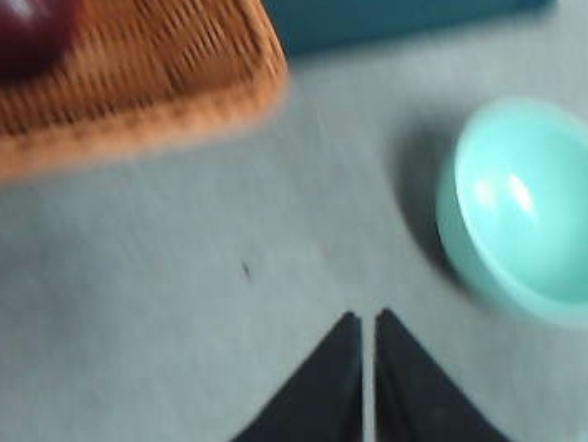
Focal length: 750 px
Operator: What distance separates pixel (281, 60) from the camera?
A: 16.6 centimetres
B: 34.7 centimetres
C: 7.9 centimetres
D: 72.7 centimetres
Robot: B
Operator: The brown wicker basket located at (173, 67) is how far from the camera?
A: 10.5 centimetres
B: 38.0 centimetres
C: 72.3 centimetres
D: 20.0 centimetres
Robot: B
Operator: From this vantage point, how far off is the teal bowl located at (547, 210)?
A: 44.3 centimetres
B: 15.4 centimetres
C: 75.1 centimetres
D: 26.1 centimetres
Robot: A
Operator: Of pixel (27, 103) and pixel (520, 241), which lies nearer to the camera?
A: pixel (27, 103)
B: pixel (520, 241)
Robot: A
Operator: Compared with pixel (457, 128), is pixel (153, 150) farther from the camera?
A: Yes
B: No
Robot: B
Operator: How far away does pixel (341, 186) sit from the point where this was shot?
A: 40.8 centimetres
B: 66.1 centimetres
Robot: A
Operator: From this vantage point, how far off is pixel (246, 389)?
A: 24.4 centimetres
B: 35.1 centimetres
C: 16.9 centimetres
D: 50.6 centimetres
Robot: B
Operator: how far the brown wicker basket located at (173, 67) from pixel (520, 241)
A: 22.0 centimetres
B: 11.1 centimetres
C: 43.5 centimetres
D: 86.1 centimetres
Robot: A
